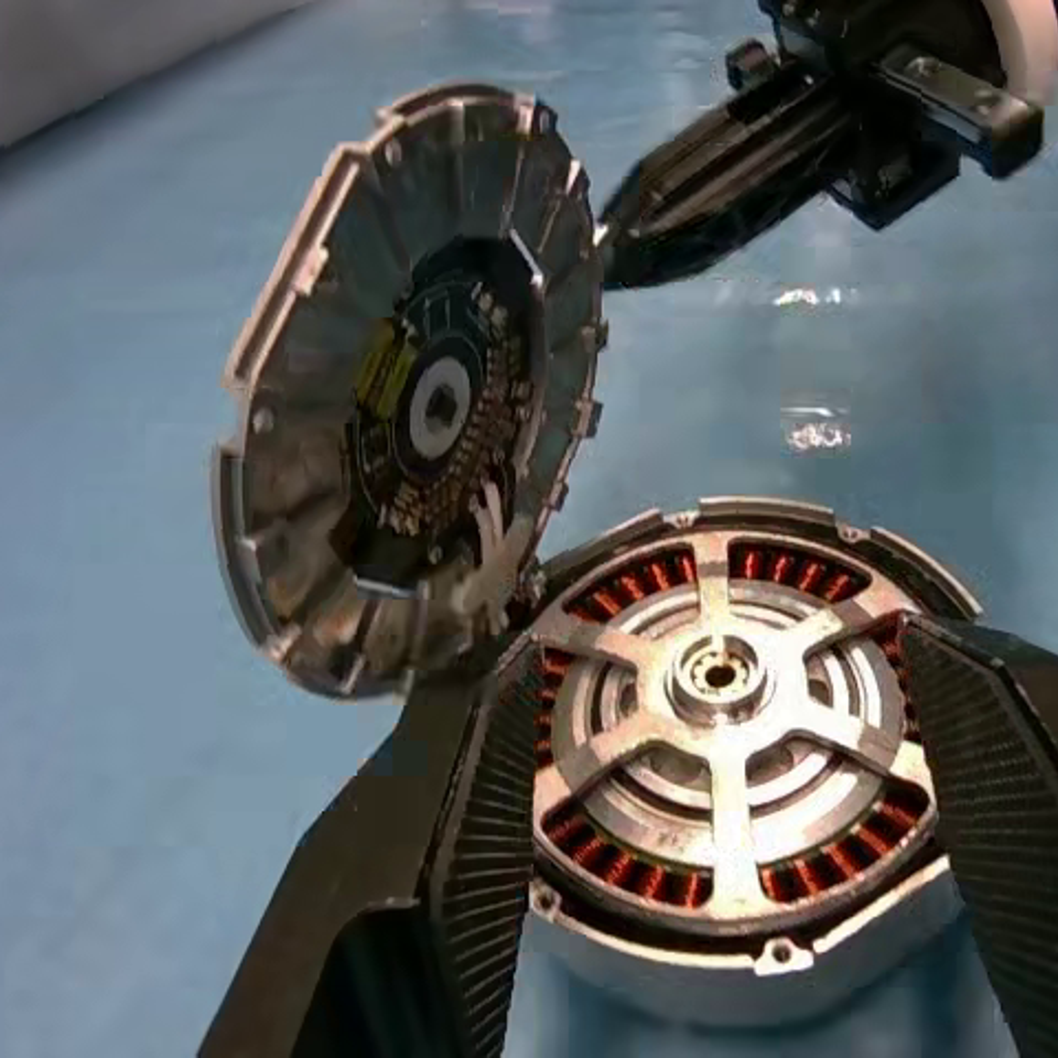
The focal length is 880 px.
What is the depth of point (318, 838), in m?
0.069
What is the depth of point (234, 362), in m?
0.086
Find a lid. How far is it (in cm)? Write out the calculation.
Position in the image: (411, 380)
Edge pixels: (282, 666), (547, 108)
Apparent size = sqrt((547 - 282)**2 + (666 - 108)**2) = 618 px
Physical size ~ 8.0 cm
Depth = focal length * physical size / apparent size = 880 * 8.0 / 618 = 11.4 cm
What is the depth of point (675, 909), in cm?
11.8
